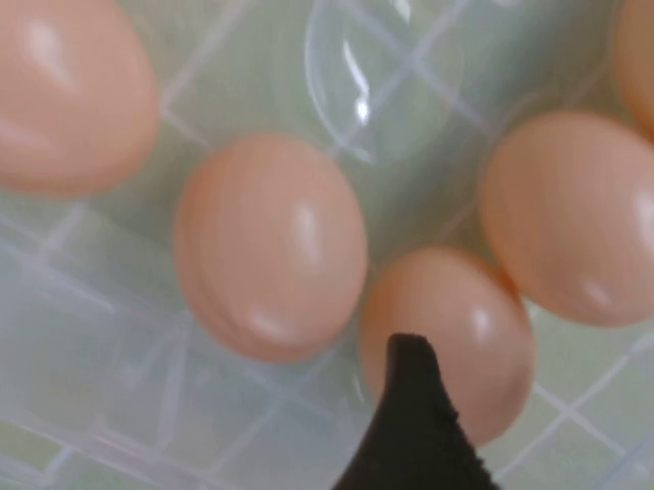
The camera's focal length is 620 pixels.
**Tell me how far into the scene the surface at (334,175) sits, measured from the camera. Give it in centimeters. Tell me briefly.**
About 12.5 centimeters.

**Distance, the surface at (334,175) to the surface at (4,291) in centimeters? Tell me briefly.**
Looks like 8.7 centimeters.

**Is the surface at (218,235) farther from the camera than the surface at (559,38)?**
No

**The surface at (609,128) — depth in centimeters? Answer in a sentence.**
I'd say 12.6 centimeters.

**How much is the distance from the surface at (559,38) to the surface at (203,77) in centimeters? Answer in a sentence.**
The distance is about 8.0 centimeters.

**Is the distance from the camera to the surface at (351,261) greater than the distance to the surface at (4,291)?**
No

